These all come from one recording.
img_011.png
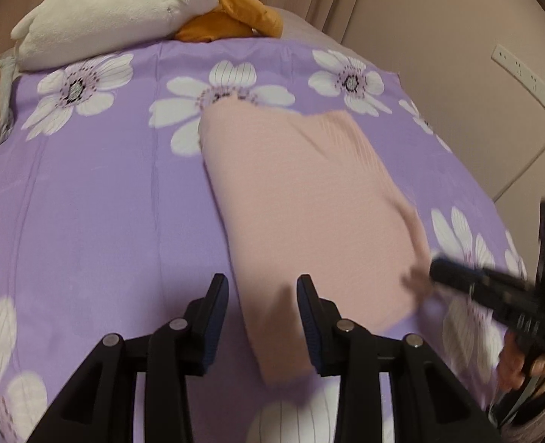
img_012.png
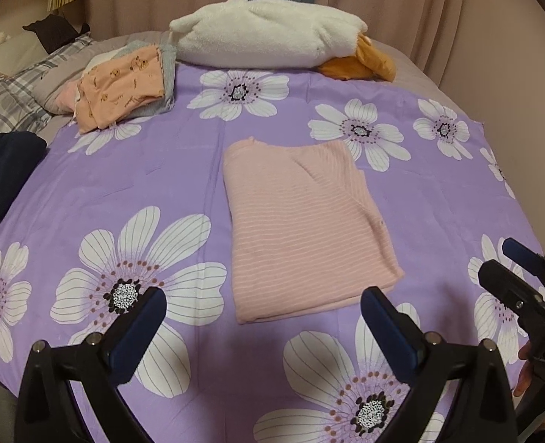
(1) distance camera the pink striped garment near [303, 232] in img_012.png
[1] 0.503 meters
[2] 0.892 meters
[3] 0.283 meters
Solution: [3] 0.283 meters
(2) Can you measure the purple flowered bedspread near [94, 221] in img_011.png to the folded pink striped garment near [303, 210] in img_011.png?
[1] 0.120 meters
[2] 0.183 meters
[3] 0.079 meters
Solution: [2] 0.183 meters
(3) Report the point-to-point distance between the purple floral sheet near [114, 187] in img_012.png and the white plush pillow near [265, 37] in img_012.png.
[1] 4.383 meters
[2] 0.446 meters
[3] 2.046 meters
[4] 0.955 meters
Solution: [2] 0.446 meters
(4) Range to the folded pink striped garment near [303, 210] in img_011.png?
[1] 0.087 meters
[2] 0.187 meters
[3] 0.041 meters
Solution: [2] 0.187 meters
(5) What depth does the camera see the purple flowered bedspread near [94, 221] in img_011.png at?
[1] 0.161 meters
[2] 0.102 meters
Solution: [1] 0.161 meters
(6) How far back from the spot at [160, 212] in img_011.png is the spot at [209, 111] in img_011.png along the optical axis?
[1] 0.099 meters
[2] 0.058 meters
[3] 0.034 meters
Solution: [3] 0.034 meters
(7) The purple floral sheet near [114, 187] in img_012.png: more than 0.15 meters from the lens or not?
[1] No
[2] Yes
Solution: [2] Yes
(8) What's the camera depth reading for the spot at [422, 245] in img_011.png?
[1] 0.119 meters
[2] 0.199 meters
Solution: [2] 0.199 meters
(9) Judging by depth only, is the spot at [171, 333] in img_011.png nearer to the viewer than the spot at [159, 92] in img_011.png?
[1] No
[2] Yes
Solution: [2] Yes
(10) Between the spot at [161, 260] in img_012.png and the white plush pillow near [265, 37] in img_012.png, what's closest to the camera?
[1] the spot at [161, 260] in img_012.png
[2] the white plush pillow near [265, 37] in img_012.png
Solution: [1] the spot at [161, 260] in img_012.png
